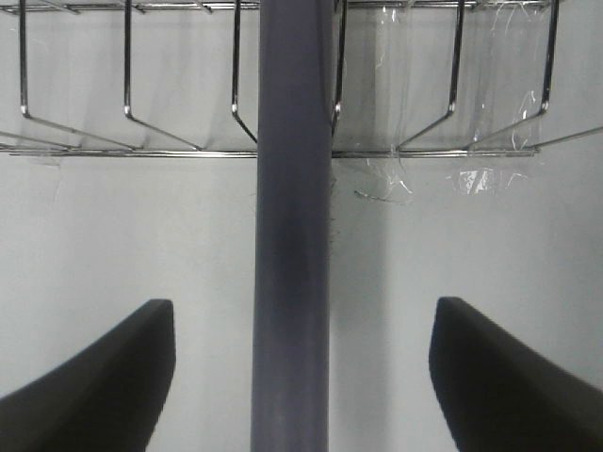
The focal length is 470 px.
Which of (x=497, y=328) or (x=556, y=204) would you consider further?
(x=556, y=204)

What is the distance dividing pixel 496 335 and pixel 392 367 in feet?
0.643

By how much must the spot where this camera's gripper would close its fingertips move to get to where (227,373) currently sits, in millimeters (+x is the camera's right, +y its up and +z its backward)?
(-45, -67, -164)

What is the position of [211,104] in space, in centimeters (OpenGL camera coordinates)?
(-5.1, 6.0, -26.9)

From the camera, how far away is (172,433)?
0.289 m

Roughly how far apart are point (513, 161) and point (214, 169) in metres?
0.170

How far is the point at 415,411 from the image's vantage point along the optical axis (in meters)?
0.282

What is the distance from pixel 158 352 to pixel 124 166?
0.192 metres

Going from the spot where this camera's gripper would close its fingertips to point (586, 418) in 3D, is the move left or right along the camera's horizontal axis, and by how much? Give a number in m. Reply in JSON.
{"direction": "right", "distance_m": 0.040}

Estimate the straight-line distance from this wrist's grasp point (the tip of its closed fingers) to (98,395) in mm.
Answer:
54

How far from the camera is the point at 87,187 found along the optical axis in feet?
0.909

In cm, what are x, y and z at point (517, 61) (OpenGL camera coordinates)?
(11.8, 8.1, -26.0)

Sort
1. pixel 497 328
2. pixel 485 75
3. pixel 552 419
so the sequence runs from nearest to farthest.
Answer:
pixel 552 419
pixel 497 328
pixel 485 75

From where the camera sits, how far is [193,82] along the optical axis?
0.268m

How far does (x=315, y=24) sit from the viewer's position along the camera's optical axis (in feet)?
0.625

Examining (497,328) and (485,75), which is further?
(485,75)

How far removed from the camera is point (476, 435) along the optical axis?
0.314ft

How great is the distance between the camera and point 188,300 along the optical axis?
281 mm

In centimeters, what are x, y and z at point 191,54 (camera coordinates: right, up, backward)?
(-6.2, 8.8, -26.7)

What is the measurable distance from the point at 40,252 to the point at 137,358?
22.3 cm

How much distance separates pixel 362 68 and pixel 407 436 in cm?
21.7

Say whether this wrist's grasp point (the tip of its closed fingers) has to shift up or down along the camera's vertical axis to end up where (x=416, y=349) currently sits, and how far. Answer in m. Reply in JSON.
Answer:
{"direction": "down", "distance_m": 0.051}

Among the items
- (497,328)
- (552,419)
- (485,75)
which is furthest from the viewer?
(485,75)

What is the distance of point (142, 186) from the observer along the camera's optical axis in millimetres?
276

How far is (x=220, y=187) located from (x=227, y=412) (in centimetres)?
13.6

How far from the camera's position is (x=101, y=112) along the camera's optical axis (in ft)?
0.889
